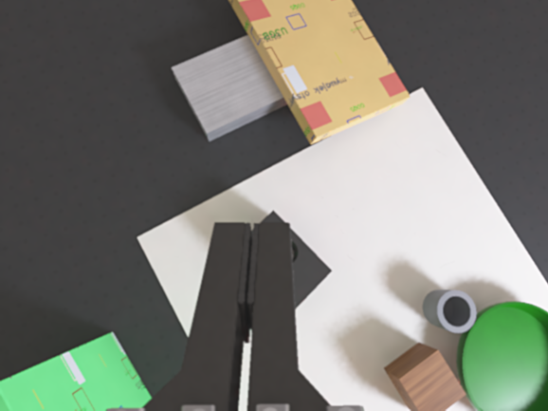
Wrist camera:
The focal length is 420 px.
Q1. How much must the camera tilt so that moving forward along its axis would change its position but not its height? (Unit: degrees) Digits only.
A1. 80

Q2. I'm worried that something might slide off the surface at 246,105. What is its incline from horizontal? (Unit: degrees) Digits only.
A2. 0

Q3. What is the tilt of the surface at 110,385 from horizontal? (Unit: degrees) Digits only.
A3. 90

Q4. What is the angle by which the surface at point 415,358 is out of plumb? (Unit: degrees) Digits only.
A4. 0

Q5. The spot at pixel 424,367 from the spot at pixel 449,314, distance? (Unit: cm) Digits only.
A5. 6.9

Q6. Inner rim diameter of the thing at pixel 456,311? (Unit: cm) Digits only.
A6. 2.6

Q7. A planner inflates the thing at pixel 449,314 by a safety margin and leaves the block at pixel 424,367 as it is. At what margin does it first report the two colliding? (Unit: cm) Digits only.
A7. 2.0

